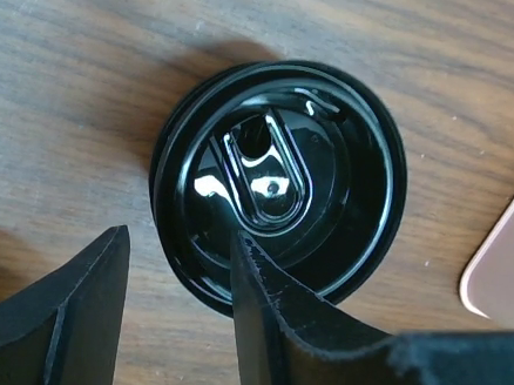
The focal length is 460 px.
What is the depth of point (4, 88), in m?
0.17
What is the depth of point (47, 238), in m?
0.19
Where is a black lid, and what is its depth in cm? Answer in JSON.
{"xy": [283, 153], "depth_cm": 16.0}
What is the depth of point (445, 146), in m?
0.21
